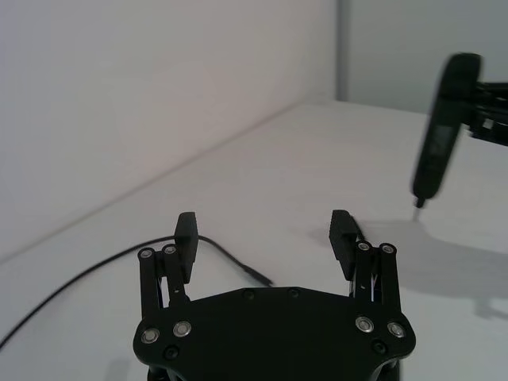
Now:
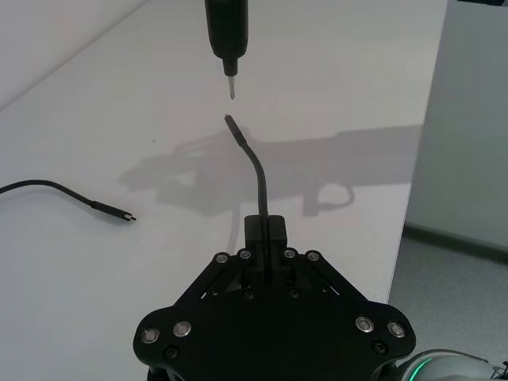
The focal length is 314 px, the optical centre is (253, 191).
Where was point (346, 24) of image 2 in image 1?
[489, 151]
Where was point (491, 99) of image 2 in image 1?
out of view
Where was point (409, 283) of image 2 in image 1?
out of view
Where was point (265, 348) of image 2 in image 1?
on the gripper
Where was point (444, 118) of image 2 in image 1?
out of view
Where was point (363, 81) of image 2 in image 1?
out of view
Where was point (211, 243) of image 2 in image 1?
hidden
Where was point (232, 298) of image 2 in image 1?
on the gripper
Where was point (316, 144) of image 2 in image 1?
[452, 271]
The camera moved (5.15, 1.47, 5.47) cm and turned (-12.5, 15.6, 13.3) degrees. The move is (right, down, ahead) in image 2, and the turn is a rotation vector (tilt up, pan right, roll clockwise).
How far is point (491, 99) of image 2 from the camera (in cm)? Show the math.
In image 1: out of view, so can't triangulate
Depth ≈ 70.4 cm
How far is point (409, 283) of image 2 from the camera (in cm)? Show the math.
In image 1: out of view, so can't triangulate
Depth ≈ 91.8 cm
